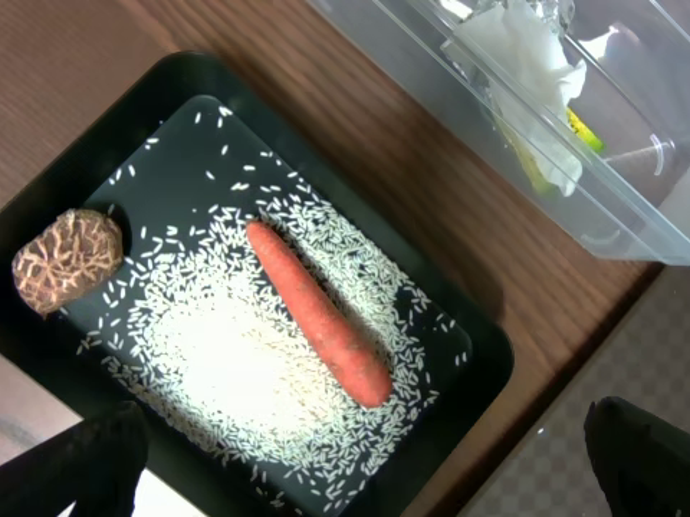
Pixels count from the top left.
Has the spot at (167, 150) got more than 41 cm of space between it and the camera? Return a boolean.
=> false
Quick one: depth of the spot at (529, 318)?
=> ~32.9 cm
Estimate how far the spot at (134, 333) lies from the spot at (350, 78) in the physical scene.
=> ~21.2 cm
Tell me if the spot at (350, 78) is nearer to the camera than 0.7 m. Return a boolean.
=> true
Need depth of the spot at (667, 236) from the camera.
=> ~23.9 cm
